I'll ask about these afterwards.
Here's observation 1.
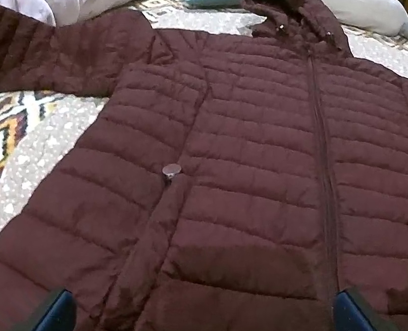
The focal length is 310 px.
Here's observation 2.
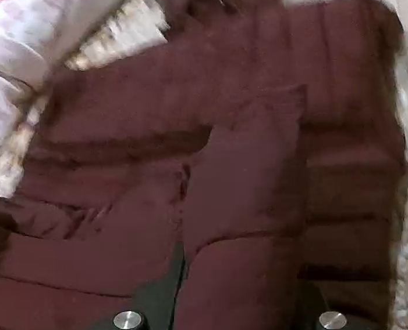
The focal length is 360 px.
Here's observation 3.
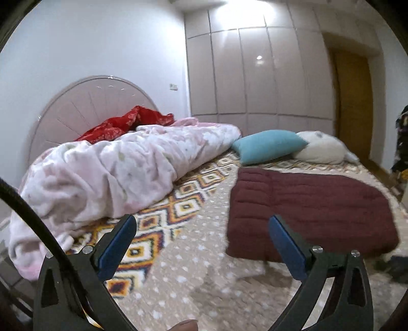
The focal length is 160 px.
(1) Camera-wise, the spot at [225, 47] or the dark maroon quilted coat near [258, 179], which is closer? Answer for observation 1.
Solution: The dark maroon quilted coat near [258, 179]
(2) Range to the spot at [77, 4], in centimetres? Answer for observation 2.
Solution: Around 84.8 centimeters
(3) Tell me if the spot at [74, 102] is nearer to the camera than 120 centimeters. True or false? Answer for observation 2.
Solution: True
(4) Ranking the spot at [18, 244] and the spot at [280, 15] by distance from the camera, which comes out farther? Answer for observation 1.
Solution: The spot at [280, 15]
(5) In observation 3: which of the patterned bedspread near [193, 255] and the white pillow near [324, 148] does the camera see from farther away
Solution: The white pillow
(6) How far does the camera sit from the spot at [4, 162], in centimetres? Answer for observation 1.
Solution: Around 31.0 centimeters
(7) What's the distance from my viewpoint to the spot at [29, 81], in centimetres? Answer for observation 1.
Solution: Around 43.3 centimeters
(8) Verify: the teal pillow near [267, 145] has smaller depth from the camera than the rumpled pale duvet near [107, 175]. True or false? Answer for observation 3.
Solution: False
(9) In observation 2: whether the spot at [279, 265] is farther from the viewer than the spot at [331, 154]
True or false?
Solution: False
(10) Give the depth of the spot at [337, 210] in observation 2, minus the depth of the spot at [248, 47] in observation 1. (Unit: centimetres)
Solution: -26.1 centimeters
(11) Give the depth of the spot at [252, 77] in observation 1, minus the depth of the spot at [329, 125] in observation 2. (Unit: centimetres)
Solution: 16.6 centimeters
